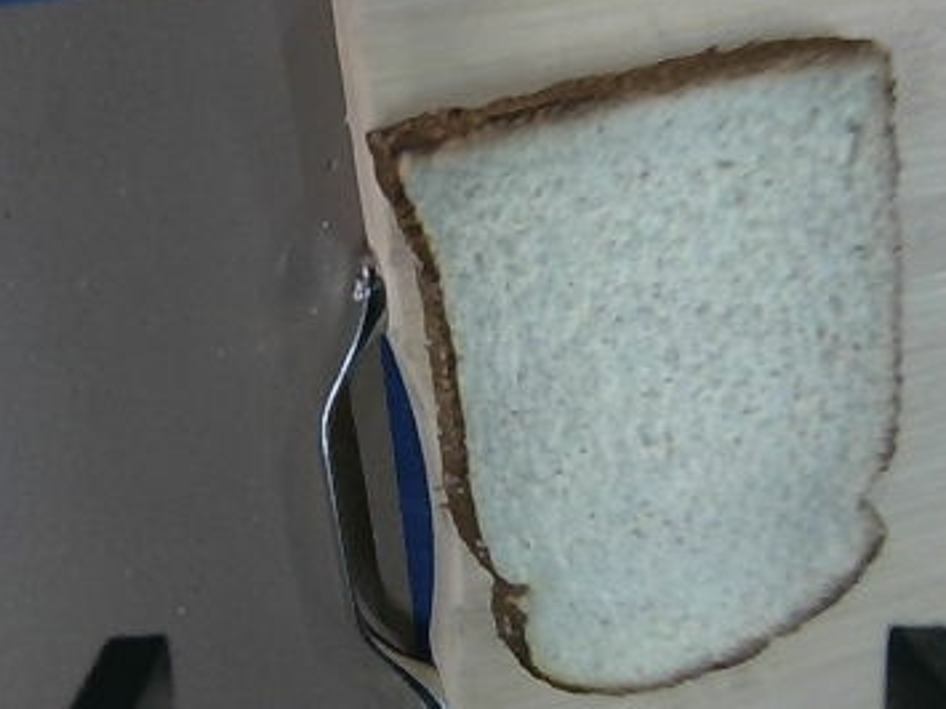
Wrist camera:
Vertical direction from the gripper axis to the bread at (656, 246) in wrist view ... up
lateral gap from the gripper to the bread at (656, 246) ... right by 3.4 cm
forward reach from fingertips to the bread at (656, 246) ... 9.8 cm
